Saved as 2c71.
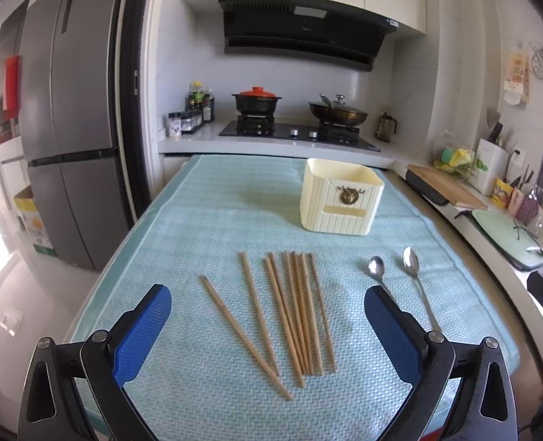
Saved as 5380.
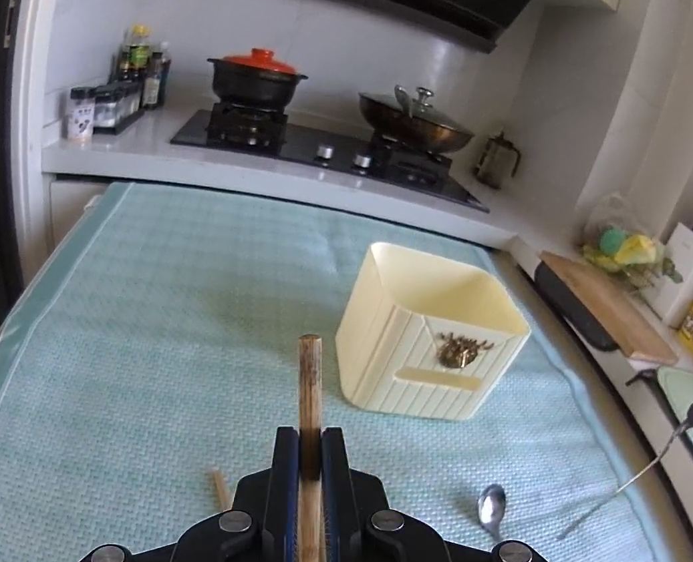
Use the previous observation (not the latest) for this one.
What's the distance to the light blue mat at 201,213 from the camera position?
I'd estimate 51.8cm.
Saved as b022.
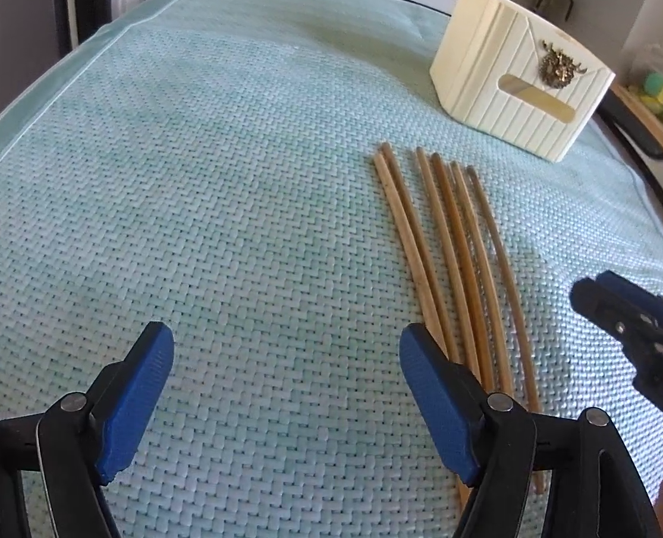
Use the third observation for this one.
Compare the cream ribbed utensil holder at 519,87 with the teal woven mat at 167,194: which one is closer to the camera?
It's the teal woven mat.
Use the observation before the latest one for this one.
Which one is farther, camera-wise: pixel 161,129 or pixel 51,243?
Probably pixel 161,129.
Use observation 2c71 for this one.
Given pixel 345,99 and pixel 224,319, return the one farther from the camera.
Probably pixel 345,99.
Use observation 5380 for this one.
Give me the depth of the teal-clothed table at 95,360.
33.9cm from the camera.
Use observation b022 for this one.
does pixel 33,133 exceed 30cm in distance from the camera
No.
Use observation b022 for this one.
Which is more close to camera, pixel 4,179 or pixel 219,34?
Pixel 4,179 is closer.
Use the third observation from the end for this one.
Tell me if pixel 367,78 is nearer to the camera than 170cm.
Yes.
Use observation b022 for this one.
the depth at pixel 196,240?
The camera is 17.0cm from pixel 196,240.
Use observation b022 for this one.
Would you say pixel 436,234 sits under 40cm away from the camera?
Yes.
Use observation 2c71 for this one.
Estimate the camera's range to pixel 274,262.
Around 40.2cm.
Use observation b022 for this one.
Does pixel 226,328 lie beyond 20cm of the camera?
No.
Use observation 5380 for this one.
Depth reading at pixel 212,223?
It's roughly 63.2cm from the lens.
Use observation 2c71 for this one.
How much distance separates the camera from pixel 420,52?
About 81.3cm.
